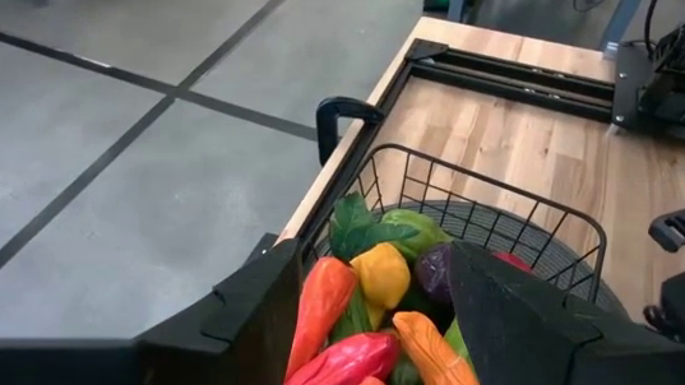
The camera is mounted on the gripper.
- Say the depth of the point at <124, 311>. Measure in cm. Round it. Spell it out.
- One hundred thirty-one centimetres.
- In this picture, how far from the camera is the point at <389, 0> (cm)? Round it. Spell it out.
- Two hundred forty-six centimetres.
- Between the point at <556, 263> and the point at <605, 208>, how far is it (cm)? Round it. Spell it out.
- Eleven centimetres.
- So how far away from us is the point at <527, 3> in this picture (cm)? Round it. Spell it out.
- Two hundred twenty-eight centimetres.
